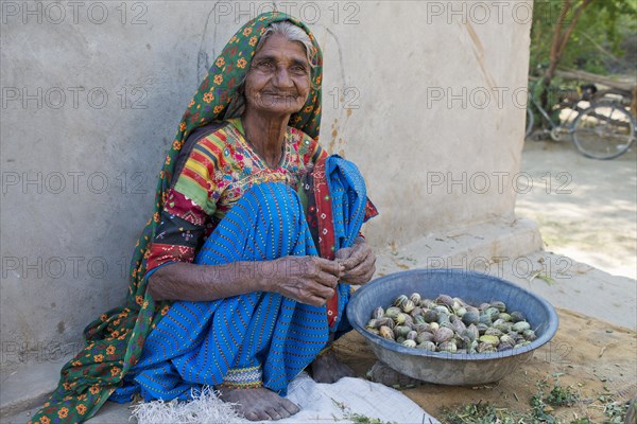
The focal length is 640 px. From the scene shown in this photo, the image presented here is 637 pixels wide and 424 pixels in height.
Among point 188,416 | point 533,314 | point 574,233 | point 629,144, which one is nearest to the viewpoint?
point 188,416

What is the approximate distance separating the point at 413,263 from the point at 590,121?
9158 millimetres

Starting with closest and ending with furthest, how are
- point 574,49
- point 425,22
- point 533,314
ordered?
point 533,314 < point 425,22 < point 574,49

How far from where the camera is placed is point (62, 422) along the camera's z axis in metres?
2.12

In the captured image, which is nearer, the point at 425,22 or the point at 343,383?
the point at 343,383

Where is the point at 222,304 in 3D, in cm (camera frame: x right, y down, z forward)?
(-33, 31, 215)

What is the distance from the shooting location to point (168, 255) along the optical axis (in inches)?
84.6

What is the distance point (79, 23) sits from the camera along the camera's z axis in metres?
2.36

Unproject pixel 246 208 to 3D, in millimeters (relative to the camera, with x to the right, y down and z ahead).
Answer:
(-242, -13, 2146)

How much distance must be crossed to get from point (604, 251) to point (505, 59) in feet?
6.85

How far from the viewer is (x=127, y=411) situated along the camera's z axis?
2232 mm

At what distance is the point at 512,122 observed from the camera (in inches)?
169

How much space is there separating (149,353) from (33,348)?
1.88ft

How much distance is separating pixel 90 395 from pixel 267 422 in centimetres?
63

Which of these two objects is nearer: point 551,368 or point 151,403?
point 151,403

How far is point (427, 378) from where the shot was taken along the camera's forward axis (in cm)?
224

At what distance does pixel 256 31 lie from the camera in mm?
2229

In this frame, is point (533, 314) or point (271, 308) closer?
point (271, 308)

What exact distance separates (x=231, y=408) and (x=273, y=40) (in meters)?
1.29

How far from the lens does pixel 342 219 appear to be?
7.86 ft

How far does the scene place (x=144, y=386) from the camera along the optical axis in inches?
85.8

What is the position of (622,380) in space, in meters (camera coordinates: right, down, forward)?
(1.26, 0.70, 2.62)

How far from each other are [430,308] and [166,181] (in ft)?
3.87
